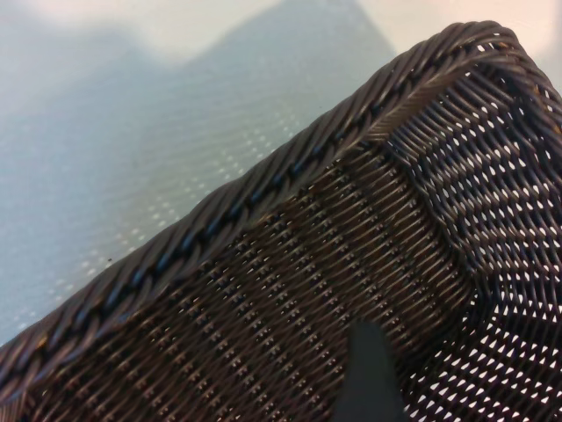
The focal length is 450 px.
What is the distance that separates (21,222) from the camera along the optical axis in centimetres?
21.8

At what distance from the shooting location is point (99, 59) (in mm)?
231

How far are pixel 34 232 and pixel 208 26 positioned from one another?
0.457 feet

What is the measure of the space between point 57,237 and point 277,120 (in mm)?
131

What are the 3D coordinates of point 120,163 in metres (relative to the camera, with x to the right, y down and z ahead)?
(-0.085, -0.018, 0.232)

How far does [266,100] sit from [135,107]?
7.2 cm

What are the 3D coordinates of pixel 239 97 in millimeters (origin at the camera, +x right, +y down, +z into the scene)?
(-27, -58, 257)

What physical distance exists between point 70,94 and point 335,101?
0.146 metres

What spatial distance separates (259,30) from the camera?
26.1cm

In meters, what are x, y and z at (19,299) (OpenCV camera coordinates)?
(-0.127, 0.048, 0.218)

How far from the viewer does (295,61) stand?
0.881 feet

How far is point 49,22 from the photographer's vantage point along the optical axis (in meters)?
0.224

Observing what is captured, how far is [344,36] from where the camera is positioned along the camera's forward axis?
28.0cm

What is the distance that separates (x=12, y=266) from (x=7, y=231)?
0.017 m

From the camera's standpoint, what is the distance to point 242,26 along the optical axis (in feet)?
0.845

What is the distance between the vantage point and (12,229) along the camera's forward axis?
21.7 cm

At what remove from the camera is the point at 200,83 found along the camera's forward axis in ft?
0.817

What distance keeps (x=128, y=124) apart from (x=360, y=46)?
0.485 feet
